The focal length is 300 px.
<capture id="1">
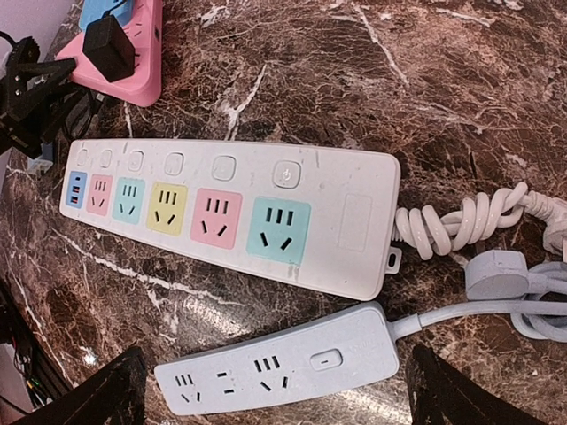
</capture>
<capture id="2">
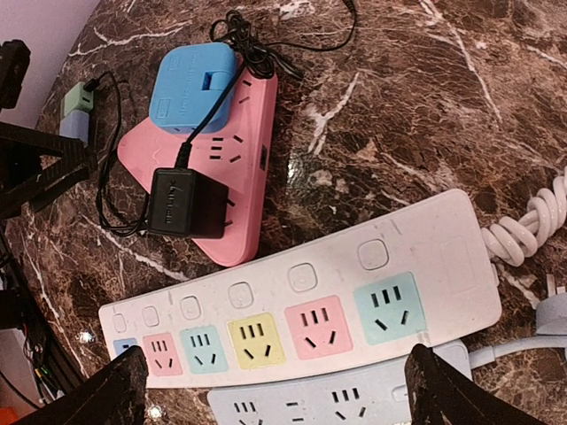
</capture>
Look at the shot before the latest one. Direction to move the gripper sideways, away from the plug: right.
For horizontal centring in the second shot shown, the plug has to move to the right.
